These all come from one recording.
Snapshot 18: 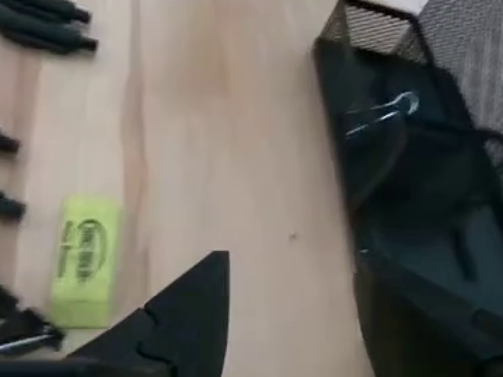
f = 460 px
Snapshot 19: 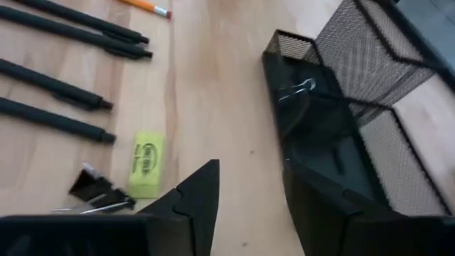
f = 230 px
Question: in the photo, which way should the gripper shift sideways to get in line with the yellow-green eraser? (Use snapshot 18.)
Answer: left

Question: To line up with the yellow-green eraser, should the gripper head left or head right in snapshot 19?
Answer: left

